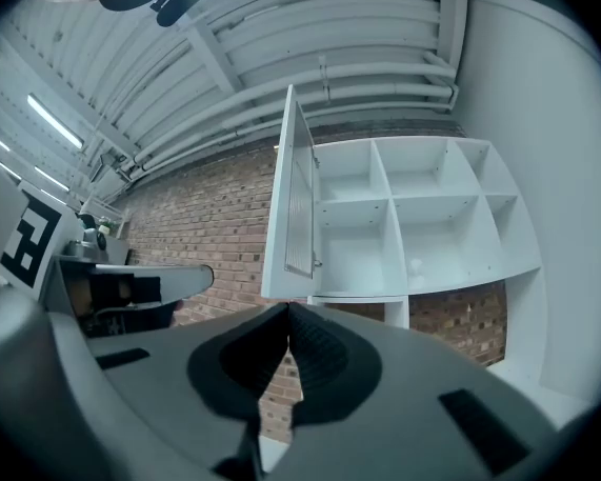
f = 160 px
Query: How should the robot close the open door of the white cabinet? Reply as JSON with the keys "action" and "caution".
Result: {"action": "Push the free edge of the door gently so it swings on its hinges towards the cabinet", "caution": "Keep the gripper out of the gap between the door and the cabinet, and don't force the hinges"}
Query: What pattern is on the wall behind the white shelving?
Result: The wall has a pattern of brownish bricks laid in rows with lighter mortar lines.
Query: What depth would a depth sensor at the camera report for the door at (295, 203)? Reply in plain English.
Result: From the viewpoint of this photo, the door at (295, 203) is 0.332 meters away.
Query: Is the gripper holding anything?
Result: No, there is nothing visible between the gripper's dark fingers.
